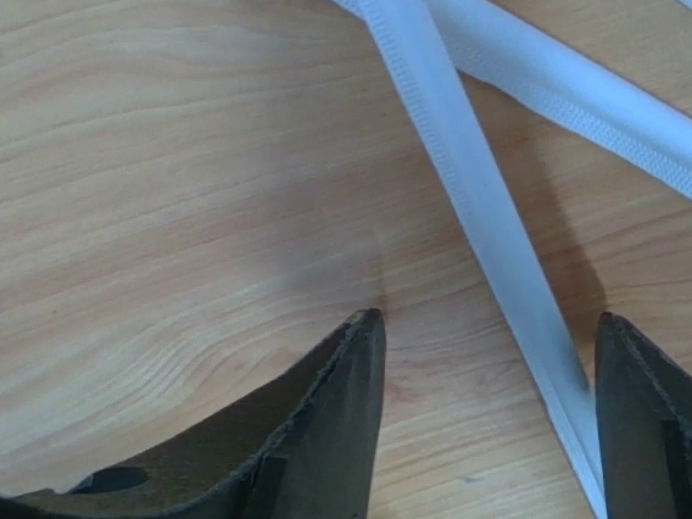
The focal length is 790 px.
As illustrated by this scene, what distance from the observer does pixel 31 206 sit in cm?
16.1

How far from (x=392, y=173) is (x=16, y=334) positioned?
0.089 metres

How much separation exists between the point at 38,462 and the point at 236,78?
109 millimetres

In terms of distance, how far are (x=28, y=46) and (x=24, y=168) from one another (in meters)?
0.024

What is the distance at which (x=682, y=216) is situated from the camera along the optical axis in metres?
0.133

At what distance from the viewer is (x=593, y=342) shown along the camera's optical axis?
0.494ft

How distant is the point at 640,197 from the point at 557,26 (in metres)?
0.034

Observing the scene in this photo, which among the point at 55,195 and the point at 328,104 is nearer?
the point at 328,104

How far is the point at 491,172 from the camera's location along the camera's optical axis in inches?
5.25

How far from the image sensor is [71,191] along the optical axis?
15.8cm

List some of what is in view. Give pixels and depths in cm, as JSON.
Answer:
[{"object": "straw", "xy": [458, 156], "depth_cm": 13.2}]

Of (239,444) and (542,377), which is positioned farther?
(542,377)

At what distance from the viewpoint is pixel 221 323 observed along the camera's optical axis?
16.6cm

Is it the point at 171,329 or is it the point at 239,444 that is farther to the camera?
the point at 171,329

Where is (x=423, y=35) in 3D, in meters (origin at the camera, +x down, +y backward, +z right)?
(-0.035, -0.123, 0.012)

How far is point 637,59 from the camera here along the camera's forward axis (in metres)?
0.121

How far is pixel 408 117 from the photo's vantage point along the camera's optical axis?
13.5 cm

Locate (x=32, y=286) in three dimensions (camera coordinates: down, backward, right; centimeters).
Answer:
(0.5, -17.1, -6.1)
